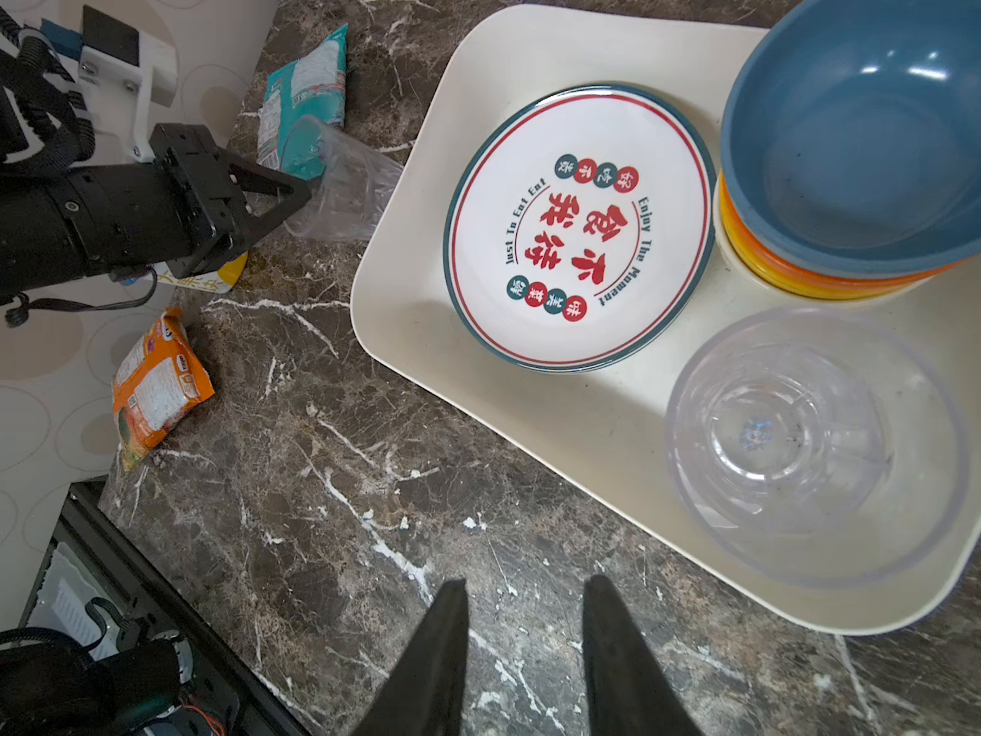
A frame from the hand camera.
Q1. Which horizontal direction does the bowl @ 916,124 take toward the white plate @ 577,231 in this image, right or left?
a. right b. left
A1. b

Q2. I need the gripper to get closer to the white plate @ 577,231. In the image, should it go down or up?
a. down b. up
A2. b

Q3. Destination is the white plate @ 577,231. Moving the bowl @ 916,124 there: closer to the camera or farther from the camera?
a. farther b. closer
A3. a

